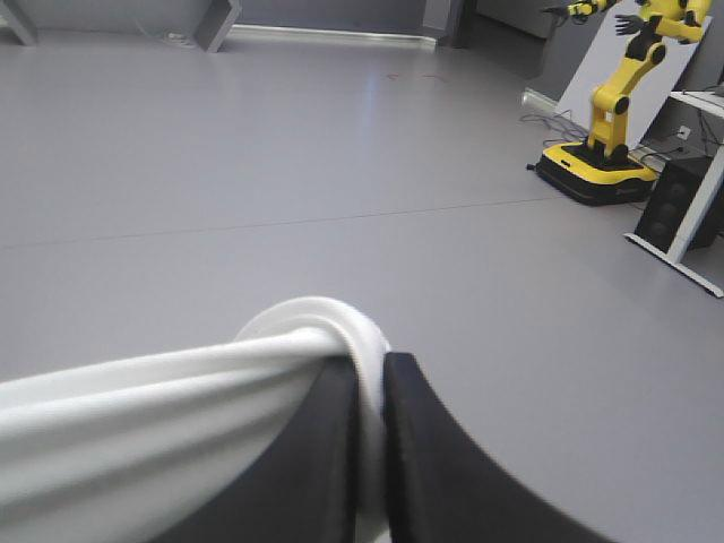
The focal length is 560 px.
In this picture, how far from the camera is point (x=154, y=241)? 109 cm
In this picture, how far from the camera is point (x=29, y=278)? 95 cm
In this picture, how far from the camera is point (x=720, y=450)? 82 cm
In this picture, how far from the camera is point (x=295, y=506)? 7 cm
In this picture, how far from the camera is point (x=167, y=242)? 110 cm
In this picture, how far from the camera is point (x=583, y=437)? 80 cm
